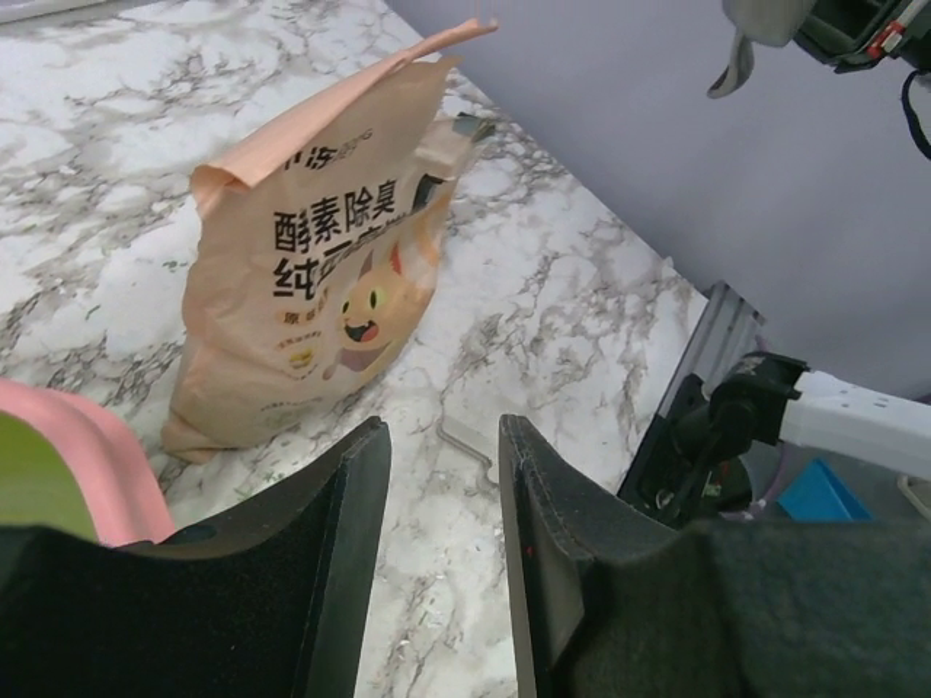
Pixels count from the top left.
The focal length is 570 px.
> Tell me whether the bag at column 312, row 279 is left or right of the end effector.
left
> Tell me how much farther the gripper must advance to line up with the bag at column 312, row 279.
0.148m
